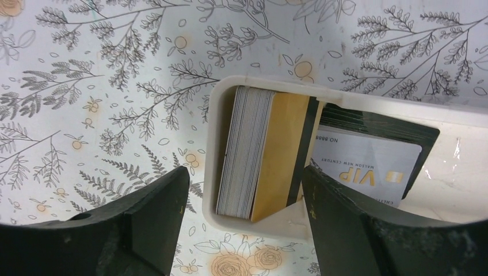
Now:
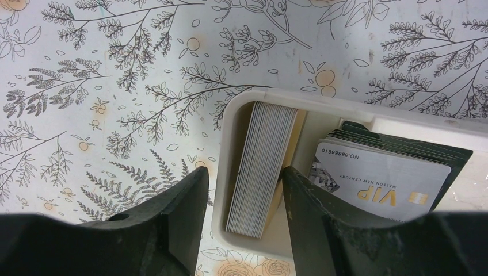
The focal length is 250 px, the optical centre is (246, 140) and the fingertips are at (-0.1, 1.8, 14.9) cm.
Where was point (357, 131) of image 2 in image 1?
[335, 117]
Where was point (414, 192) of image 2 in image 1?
[390, 172]
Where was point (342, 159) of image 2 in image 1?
[322, 143]
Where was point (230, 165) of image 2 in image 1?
[217, 151]
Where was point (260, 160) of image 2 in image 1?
[245, 142]
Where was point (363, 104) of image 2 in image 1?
[338, 91]
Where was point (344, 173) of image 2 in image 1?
[325, 156]
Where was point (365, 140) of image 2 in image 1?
[342, 125]
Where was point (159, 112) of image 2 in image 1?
[150, 108]
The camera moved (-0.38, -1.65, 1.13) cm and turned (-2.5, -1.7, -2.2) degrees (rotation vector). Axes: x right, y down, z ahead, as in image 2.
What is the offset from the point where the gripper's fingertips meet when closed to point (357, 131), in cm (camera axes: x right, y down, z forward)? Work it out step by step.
Same point in image 1: (335, 117)
Lens distortion: small
Without the rotation = (335, 117) rotated by (2.5, 1.7, 2.2) degrees = (345, 109)
Parallax in y = 109 - 131 = -22 px
Pixels from centre = 109 - 140 = -31 px
Depth = (focal length * move down - pixels from centre * move ahead) / parallax = (250 * (-1.65) - (-31) * 1.13) / (-22) = (-412.5 - (-35.03)) / (-22) = -377.47 / (-22) = 17.2 cm
Right of the camera = (x - centre x) * depth / focal length = (357 - 246) * 17.2 / 250 = 7.6 cm
Down from the camera = (y - centre y) * depth / focal length = (131 - 140) * 17.2 / 250 = -0.6 cm
From the fingertips = (right, down, depth) - fingertips = (7.6, -0.6, 17.2) - (-0.1, 1.8, 14.9) = (7.7, -2.4, 2.3) cm
Between the fingers? no
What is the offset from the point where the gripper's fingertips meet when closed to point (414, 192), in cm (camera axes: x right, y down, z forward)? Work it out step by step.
Same point in image 1: (390, 172)
Lens distortion: small
Without the rotation = (390, 172) rotated by (2.5, 1.7, 2.2) degrees = (398, 167)
Parallax in y = 167 - 192 = -25 px
Pixels from centre = 167 - 140 = 27 px
Depth = (focal length * move down - pixels from centre * move ahead) / parallax = (250 * (-1.65) - 27 * 1.13) / (-25) = (-412.5 - 30.51) / (-25) = -443.01 / (-25) = 17.7 cm
Right of the camera: about 12.1 cm
Down from the camera: about 3.7 cm
From the fingertips = (right, down, depth) - fingertips = (12.1, 3.7, 17.7) - (-0.1, 1.8, 14.9) = (12.2, 1.9, 2.8) cm
Between the fingers? no
